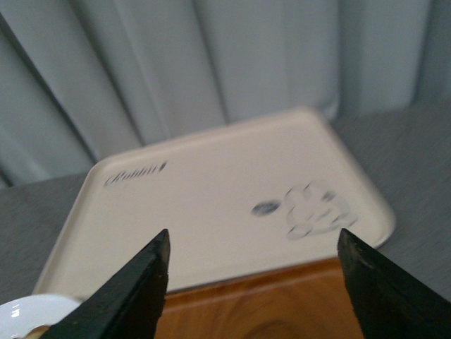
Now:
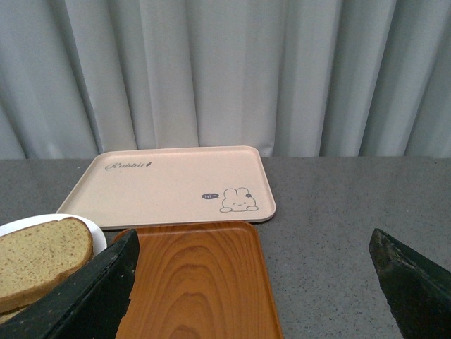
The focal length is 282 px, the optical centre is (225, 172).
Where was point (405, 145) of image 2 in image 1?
out of view
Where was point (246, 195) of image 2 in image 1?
[326, 195]
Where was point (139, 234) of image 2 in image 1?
[169, 309]
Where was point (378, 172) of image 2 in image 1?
out of view
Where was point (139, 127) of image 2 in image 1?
[137, 115]
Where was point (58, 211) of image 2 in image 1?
[43, 277]
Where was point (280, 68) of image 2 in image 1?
out of view
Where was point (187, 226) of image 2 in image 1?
[244, 282]
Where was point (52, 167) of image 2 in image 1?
[39, 194]
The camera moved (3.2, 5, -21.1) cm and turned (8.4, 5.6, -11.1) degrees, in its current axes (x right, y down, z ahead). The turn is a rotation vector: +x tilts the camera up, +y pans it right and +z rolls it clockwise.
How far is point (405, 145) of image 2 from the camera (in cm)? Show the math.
Match in image 1: out of view, so can't triangulate
Depth by eye ≈ 66.9 cm
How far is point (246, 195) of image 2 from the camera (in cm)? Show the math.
Match in image 1: (326, 195)
Lens distortion: small
Corrected for the turn = (326, 195) rotated by (-8.4, -5.6, 11.1) degrees = (288, 252)
Parallax in y = 252 − 195 = 57 px
Pixels from centre = 252 − 172 = 80 px
Depth = (focal length × move down − pixels from centre × move ahead) / parallax = (282 × 5 − 80 × (-21.1)) / 57 = (1410 − (-1688)) / 57 = 3098 / 57 = 54.4 cm
